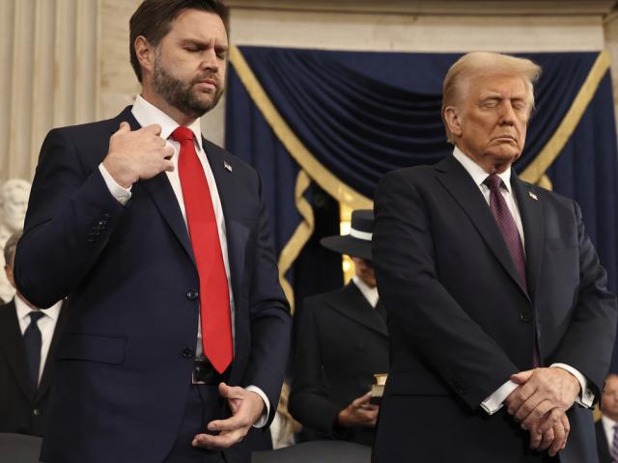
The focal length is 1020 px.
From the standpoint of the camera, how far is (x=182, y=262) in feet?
7.46

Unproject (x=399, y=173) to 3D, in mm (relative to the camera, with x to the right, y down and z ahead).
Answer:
(257, -166, 2906)

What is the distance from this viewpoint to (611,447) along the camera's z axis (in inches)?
221

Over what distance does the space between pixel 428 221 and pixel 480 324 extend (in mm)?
324

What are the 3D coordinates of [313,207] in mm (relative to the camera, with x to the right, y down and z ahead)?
(31, -170, 7324)

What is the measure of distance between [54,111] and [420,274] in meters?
4.27

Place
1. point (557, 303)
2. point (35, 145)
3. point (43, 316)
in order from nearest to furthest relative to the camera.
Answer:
point (557, 303) < point (43, 316) < point (35, 145)

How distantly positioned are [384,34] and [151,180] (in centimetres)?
493

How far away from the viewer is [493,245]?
8.88ft

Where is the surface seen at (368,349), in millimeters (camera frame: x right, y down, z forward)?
(253, 503, 4344)

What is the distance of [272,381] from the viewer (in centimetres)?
236

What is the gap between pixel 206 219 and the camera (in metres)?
2.37

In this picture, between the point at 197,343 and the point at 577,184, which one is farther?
the point at 577,184

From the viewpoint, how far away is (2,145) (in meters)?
6.38

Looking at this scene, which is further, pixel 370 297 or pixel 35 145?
pixel 35 145

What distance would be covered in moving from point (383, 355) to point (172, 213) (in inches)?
87.5

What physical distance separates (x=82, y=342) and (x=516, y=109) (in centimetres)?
144

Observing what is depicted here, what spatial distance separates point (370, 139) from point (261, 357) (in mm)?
4491

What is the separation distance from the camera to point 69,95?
254 inches

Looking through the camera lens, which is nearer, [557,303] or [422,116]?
[557,303]

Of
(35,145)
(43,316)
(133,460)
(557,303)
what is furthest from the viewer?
(35,145)

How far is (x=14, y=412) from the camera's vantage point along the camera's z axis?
410 centimetres

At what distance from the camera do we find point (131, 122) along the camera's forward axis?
8.19ft
